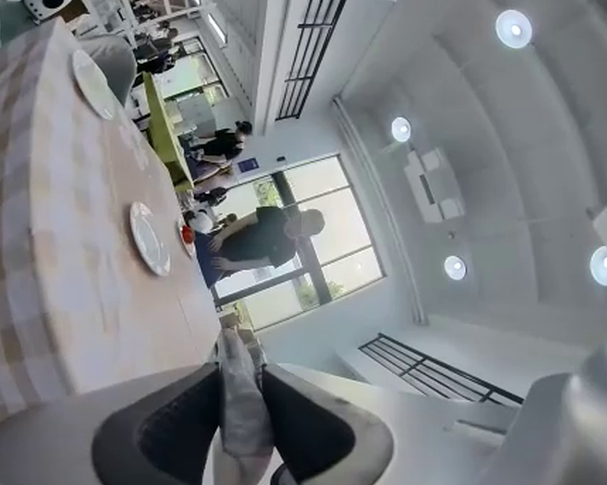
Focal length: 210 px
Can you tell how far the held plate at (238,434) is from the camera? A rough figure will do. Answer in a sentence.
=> The held plate at (238,434) appears at a camera distance of 3 in.
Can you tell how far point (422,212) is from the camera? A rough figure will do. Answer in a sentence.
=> Point (422,212) appears at a camera distance of 180 in.
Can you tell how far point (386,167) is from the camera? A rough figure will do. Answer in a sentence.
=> Point (386,167) appears at a camera distance of 194 in.
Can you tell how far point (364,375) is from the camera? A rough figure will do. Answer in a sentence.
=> Point (364,375) appears at a camera distance of 149 in.
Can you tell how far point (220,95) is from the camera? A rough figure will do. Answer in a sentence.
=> Point (220,95) appears at a camera distance of 162 in.
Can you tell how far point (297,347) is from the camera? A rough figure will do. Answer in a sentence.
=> Point (297,347) appears at a camera distance of 170 in.
